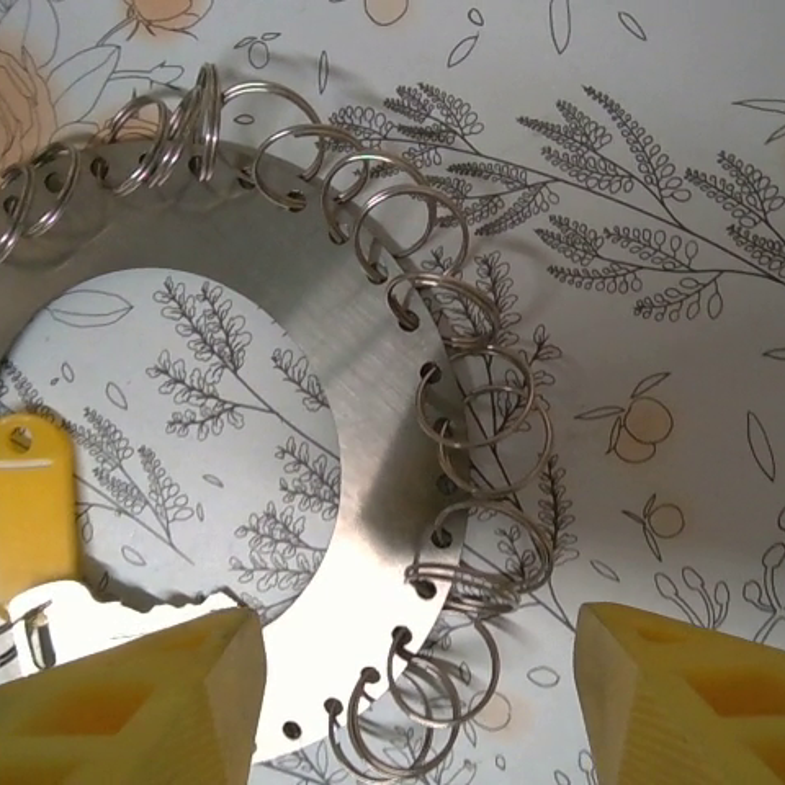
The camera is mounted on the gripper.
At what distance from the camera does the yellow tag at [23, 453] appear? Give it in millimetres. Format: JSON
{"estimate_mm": 145}
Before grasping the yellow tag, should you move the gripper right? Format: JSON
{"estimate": false}
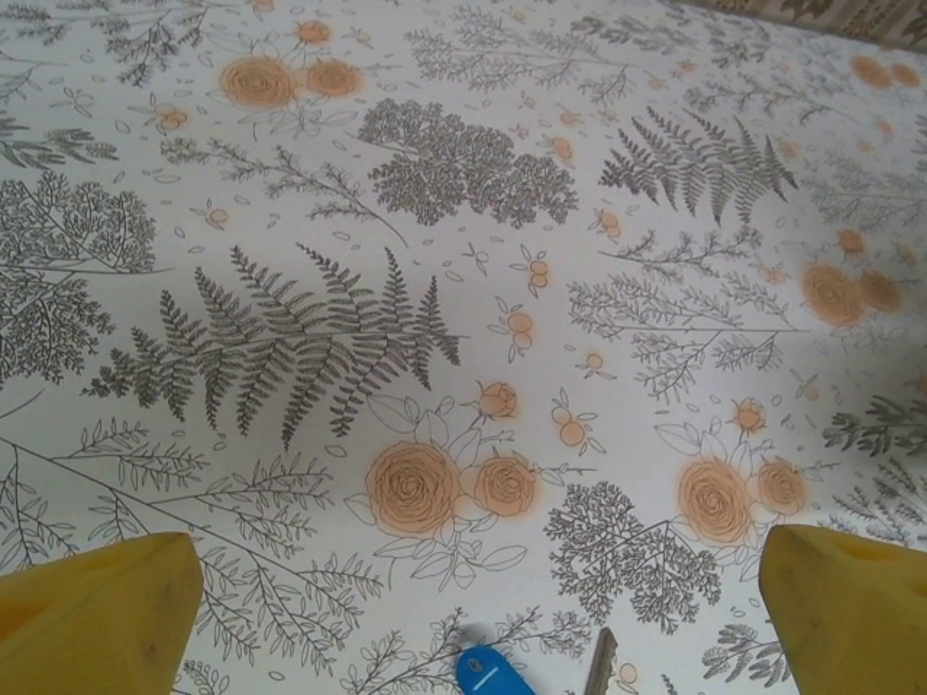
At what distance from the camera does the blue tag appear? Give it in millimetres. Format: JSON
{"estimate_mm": 208}
